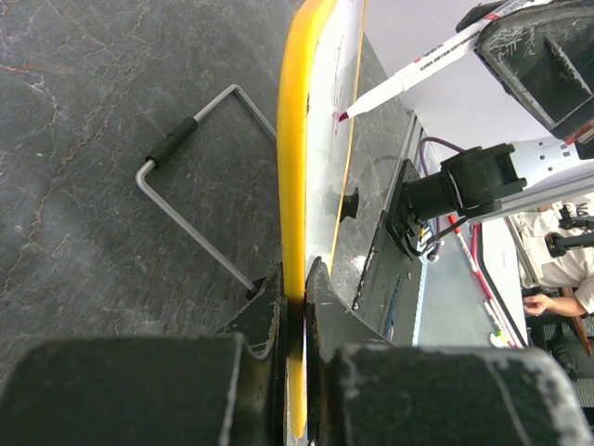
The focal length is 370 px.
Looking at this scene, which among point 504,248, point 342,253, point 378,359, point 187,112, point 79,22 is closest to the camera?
point 378,359

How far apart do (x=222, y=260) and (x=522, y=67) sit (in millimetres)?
206

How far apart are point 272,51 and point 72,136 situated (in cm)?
25.3

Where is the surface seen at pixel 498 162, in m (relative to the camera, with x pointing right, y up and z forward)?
(0.245, 0.077, 0.452)

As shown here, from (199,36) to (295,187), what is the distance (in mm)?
282

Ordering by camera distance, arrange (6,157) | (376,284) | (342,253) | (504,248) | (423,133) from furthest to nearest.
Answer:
1. (504,248)
2. (423,133)
3. (376,284)
4. (342,253)
5. (6,157)

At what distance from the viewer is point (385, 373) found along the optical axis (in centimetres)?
3.0

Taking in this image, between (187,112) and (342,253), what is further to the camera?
(342,253)

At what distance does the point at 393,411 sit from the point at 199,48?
0.327 meters

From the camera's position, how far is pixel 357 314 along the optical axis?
369mm

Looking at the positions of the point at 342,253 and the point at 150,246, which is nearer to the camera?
the point at 150,246

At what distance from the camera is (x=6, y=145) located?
6.76 inches

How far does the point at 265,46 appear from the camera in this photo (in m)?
0.380

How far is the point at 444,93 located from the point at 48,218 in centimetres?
74.2

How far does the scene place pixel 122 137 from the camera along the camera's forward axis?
22.0 cm

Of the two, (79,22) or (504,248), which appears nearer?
(79,22)

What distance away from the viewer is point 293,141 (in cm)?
7.2

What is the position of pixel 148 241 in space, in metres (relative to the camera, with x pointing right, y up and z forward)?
(-0.091, -0.010, 0.214)

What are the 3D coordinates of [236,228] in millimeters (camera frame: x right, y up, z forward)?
(-50, -3, 272)

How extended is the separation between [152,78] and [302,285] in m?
0.218

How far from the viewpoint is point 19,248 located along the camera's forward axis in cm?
16.4

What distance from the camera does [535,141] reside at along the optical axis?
17.98 inches

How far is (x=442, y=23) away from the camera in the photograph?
65.4 centimetres
